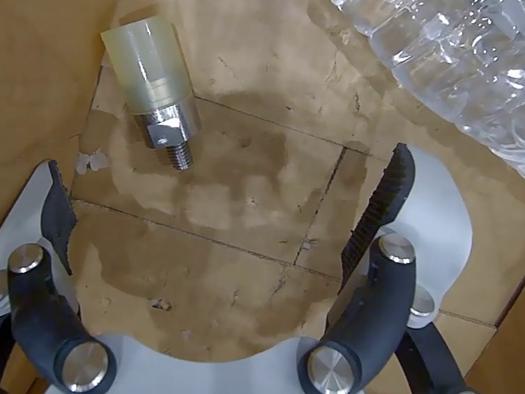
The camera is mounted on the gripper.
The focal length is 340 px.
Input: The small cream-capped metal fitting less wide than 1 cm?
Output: No.
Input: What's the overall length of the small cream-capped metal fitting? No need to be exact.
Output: Approximately 6 cm.
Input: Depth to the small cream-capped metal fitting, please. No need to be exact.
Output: Approximately 12 cm.
